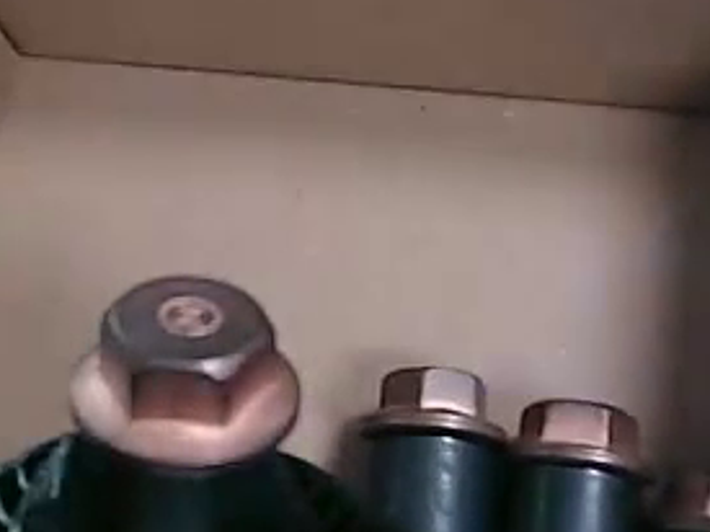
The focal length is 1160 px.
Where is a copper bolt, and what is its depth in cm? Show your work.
Location: (574, 429)
Endpoints: (520, 423), (640, 440)
Size in the image = √((640 − 520)² + (440 − 423)²) = 121 px
Physical size ≈ 1.6 cm
Depth = focal length × physical size / size in the image = 1160 × 1.6 / 121 = 15.3 cm
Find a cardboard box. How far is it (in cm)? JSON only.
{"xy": [649, 145], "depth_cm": 18.9}
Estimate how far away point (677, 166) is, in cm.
18.7
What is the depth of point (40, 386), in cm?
19.8
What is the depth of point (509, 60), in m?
0.185
